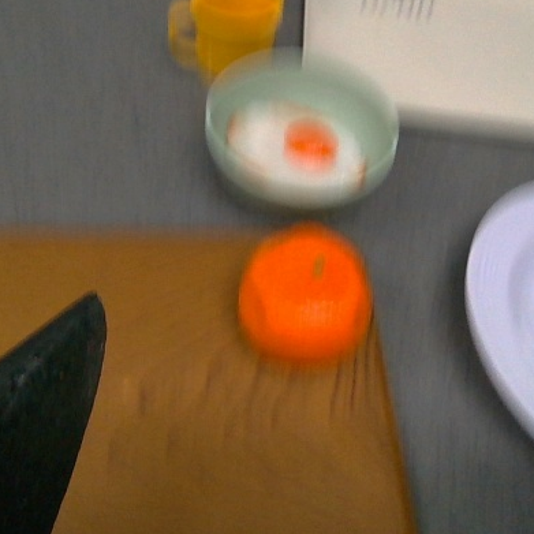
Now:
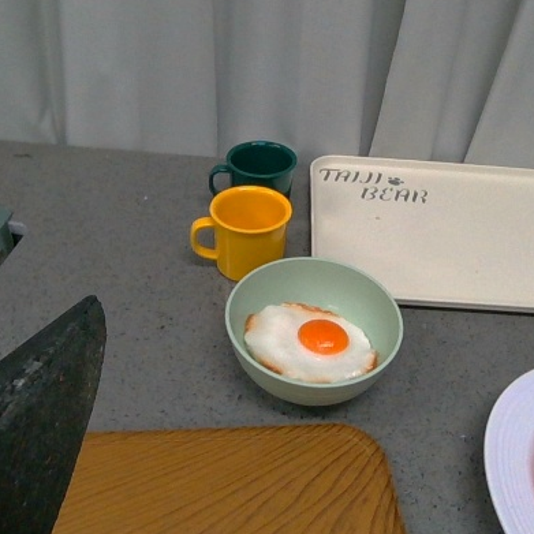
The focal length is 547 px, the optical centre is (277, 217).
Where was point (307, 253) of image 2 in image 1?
[299, 47]
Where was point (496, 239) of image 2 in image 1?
[507, 48]
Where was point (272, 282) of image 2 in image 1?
[259, 76]
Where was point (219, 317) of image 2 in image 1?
[199, 111]
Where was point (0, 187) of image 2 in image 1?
out of view
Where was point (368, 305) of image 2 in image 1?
[362, 108]
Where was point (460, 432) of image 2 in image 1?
[444, 242]
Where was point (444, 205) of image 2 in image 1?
[455, 5]
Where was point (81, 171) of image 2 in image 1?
out of view
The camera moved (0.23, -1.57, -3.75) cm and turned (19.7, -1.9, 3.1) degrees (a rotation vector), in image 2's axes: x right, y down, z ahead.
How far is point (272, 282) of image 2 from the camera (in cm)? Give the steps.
Match in image 1: (259, 76)
Lens distortion: small
Without the rotation = (259, 76) rotated by (-19.7, 1.9, -3.1) degrees = (275, 268)
Shift in y = 268 - 282 = -14 px
Pixels from centre = 268 - 217 = 51 px
Depth = (focal length * move down - pixels from centre * move ahead) / shift = (547 * (-1.57) - 51 * (-3.75)) / (-14) = (-858.79 - (-191.25)) / (-14) = -667.54 / (-14) = 47.7 cm
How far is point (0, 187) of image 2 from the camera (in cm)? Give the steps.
Match in image 1: out of view, so can't triangulate
Depth ≈ 66.1 cm
